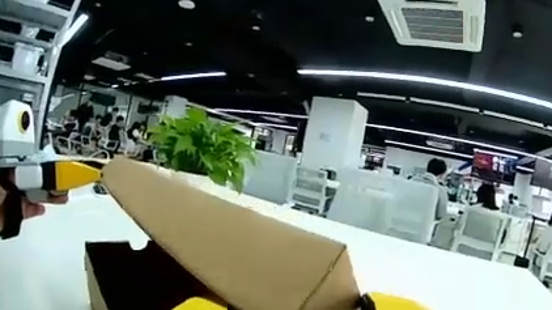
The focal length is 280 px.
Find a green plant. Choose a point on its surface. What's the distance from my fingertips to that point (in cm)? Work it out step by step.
Where the fingertips would meet: at (314, 282), depth ~ 12.8 cm
Green plant: at (198, 145), depth ~ 77.7 cm
Forward = object depth - fingertip depth = 77.7 - 12.8 = 64.9 cm
Right of the fingertips ~ -28.5 cm
Down from the fingertips ~ -12.8 cm
Distance = sqrt(forward**2 + right**2 + down**2) = sqrt(64.9**2 + (-28.5)**2 + (-12.8)**2) = 72.0 cm
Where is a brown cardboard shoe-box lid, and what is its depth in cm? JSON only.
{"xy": [285, 283], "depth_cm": 8.5}
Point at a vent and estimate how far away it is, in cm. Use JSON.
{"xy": [436, 21], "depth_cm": 199.9}
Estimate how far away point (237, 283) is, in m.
0.086
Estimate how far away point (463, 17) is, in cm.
177.7
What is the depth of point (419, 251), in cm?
87.4
